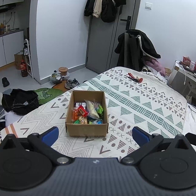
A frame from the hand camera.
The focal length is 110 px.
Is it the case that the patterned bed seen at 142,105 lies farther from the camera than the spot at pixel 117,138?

yep

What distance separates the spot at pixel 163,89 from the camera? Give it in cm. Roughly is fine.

84

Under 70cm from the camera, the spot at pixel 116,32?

nope

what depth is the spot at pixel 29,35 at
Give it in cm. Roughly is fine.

115

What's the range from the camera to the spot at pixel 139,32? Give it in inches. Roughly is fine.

38

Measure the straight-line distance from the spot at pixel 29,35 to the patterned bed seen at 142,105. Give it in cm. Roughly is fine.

158

